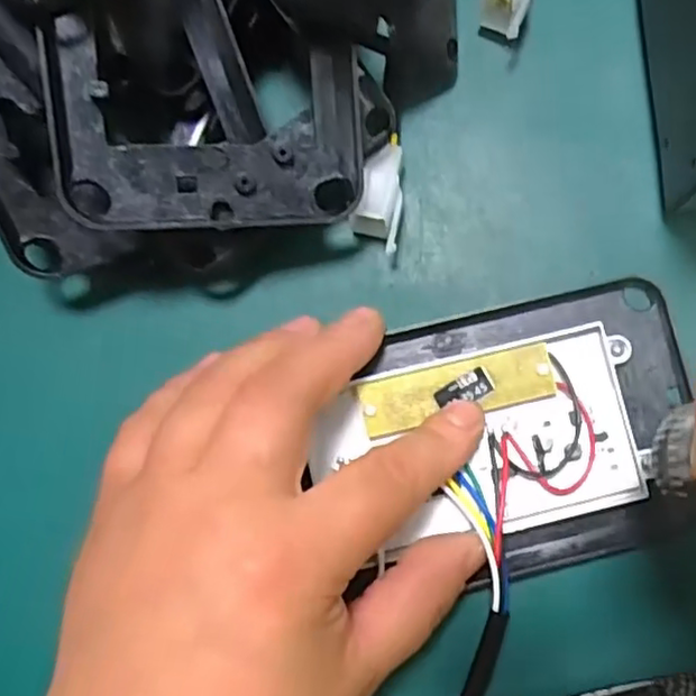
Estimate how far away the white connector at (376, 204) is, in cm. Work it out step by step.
Edges: (401, 146), (385, 251)
Physical size ≈ 3.6 cm
Apparent size = sqrt((401 - 385)^2 + (251 - 146)^2) = 106 px
Focal length ≈ 720 px
Distance = focal length * physical size / apparent size = 720 * 3.6 / 106 = 24.5 cm
